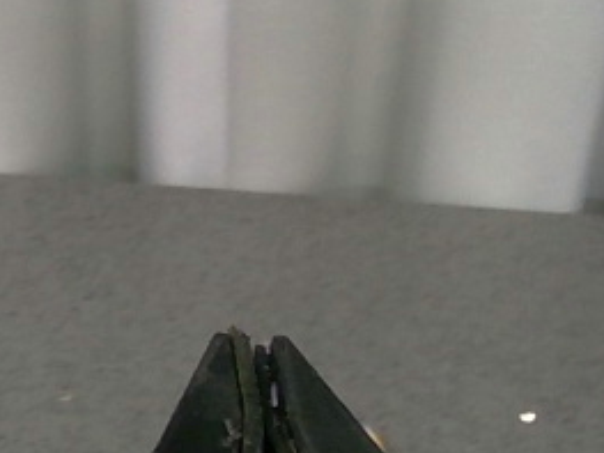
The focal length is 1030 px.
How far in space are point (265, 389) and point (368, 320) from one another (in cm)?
47.2

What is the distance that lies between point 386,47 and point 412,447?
0.853ft

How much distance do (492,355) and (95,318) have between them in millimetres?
206

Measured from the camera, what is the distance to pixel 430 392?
52.0 centimetres

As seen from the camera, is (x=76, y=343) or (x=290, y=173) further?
(x=290, y=173)

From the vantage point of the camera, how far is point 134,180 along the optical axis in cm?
68.7

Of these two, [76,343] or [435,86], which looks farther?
[435,86]

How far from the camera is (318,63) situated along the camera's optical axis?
0.625m

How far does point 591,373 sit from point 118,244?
0.864ft

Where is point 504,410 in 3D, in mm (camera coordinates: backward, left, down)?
(-513, -94, 87)

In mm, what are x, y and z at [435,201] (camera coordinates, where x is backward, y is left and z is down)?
(-681, -83, -17)

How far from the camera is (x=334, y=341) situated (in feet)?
1.782

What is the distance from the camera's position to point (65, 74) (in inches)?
25.24

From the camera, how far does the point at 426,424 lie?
1.647 feet

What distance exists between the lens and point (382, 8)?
0.624 metres

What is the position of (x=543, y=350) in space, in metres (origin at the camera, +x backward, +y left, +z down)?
(-0.551, -0.120, 0.062)

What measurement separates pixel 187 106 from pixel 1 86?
118mm

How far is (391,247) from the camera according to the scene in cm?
61.8

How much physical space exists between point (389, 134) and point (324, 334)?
0.180 meters

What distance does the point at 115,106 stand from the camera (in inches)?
26.15
